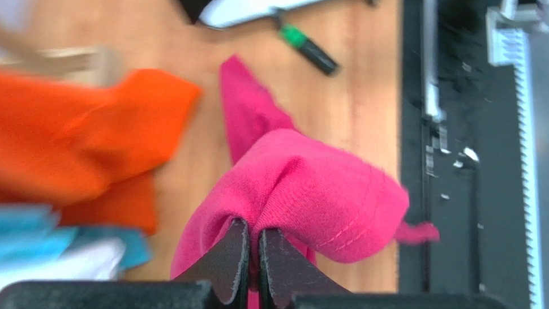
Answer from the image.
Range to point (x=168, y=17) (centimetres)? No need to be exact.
about 64 centimetres
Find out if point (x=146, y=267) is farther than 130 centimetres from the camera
no
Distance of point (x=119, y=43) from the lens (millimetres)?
about 645 millimetres
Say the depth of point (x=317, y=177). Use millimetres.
about 136 millimetres
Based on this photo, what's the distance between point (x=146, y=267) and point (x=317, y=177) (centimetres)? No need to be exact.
about 49 centimetres
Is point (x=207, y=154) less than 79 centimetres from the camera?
yes
